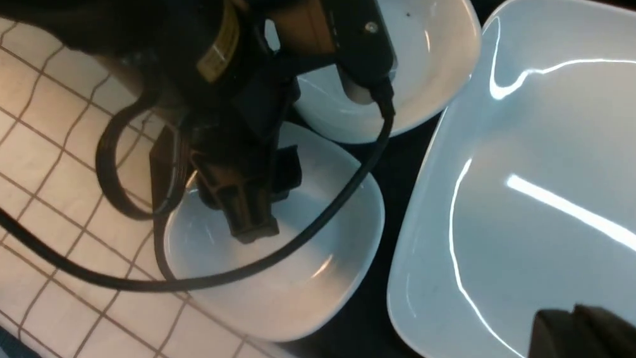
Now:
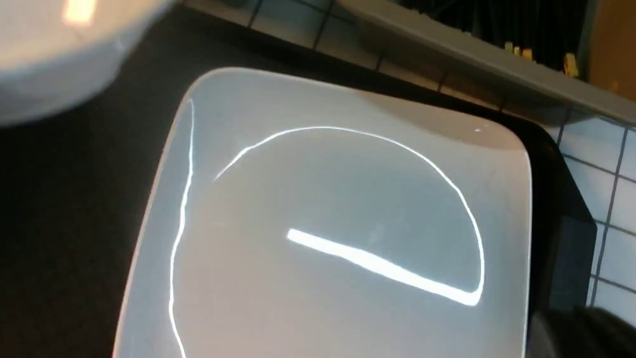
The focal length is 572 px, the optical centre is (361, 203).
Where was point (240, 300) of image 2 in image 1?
[514, 231]
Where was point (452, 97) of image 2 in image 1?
out of view
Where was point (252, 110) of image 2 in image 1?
[552, 38]
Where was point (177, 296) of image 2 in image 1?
[453, 218]
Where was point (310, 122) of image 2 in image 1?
[615, 55]
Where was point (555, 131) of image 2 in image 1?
out of view
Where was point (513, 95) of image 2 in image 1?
out of view
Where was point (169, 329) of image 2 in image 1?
[443, 247]
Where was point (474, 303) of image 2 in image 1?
out of view
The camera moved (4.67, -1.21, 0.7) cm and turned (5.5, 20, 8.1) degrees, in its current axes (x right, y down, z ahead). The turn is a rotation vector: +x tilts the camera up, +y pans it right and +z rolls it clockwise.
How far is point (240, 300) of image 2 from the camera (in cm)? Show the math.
Match in image 1: (514, 231)
Lens distortion: small
With the camera's turn undone = (514, 231) rotated by (-5.5, -20, -8.1) degrees = (318, 278)
Shift in x = 318 - 240 = 78 px
Pixels from centre = 318 - 361 = -43 px
Depth = (focal length × move right - pixels from centre × move ahead) / shift = (572 × 4.67 - (-43) × 0.7) / 78 = (2671.24 - (-30.1)) / 78 = 2701.34 / 78 = 34.6 cm
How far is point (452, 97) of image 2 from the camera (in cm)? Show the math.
Match in image 1: out of view, so can't triangulate
Estimated depth ≈ 40.4 cm
